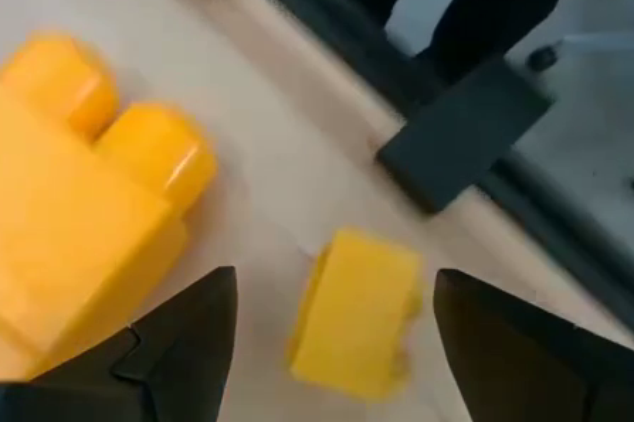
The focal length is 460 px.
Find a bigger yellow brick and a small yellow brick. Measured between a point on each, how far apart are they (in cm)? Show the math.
Bigger yellow brick: pixel (0, 198), depth ≈ 9.8 cm
Small yellow brick: pixel (355, 312), depth ≈ 9.1 cm
Offset in the image plane ≈ 7.8 cm
Depth offset = 9.8 - 9.1 = 0.7 cm
Straight-line distance = √(offset in the image plane² + depth offset²) = √(7.8² + 0.7²) = 7.8 cm
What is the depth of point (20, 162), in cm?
10.1
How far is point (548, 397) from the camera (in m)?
0.07
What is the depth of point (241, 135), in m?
0.14
